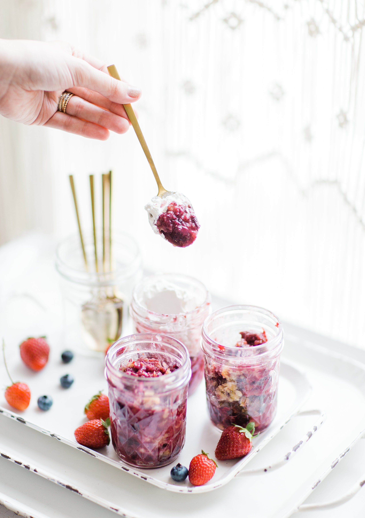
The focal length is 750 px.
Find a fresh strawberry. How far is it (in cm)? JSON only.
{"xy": [235, 442], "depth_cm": 60.4}
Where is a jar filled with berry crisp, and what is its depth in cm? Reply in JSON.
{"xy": [148, 398], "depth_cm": 58.1}
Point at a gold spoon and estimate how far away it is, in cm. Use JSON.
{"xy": [140, 136], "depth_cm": 64.8}
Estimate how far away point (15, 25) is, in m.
0.87
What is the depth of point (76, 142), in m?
0.91
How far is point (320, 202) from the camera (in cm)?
77.0
